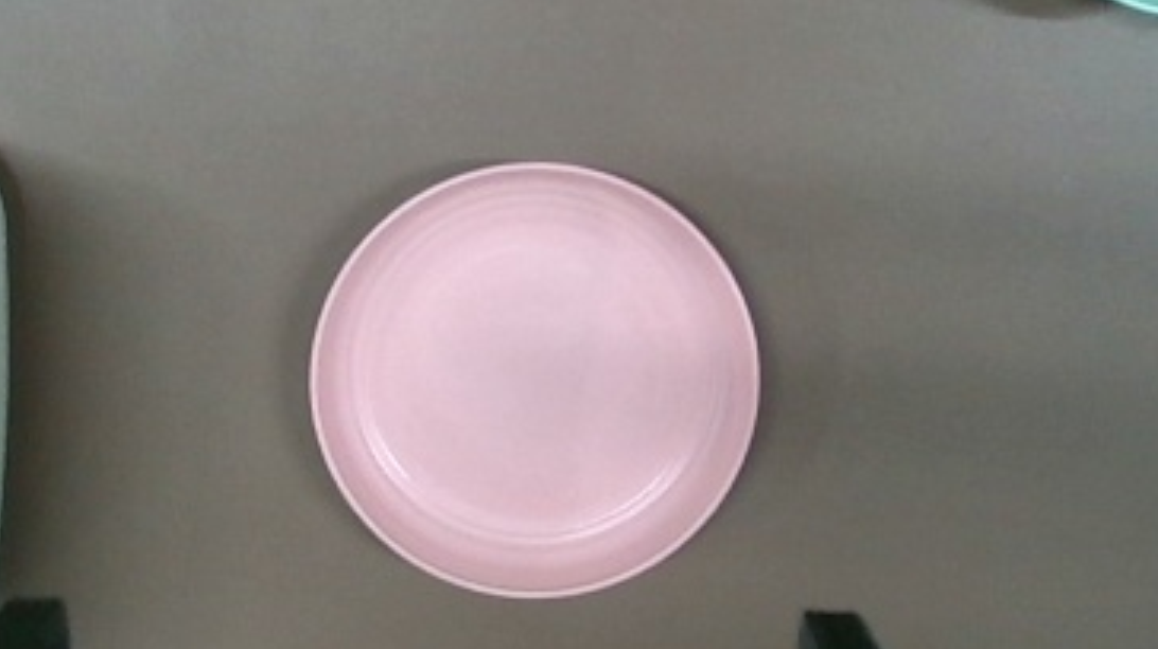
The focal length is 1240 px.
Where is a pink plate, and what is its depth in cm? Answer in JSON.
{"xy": [536, 354], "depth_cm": 56.7}
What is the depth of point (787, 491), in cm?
57.6
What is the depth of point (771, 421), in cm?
57.2
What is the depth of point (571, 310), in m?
0.56
